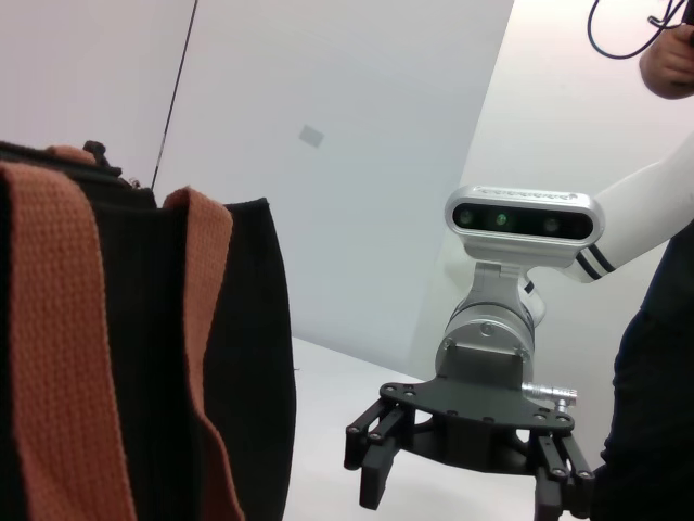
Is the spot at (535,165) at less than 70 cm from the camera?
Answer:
No
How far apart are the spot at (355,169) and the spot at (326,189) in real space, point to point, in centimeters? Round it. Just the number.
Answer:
5
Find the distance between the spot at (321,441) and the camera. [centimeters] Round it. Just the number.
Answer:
57
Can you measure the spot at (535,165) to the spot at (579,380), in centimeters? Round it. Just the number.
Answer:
54
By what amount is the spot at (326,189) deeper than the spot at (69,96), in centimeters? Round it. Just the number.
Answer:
13
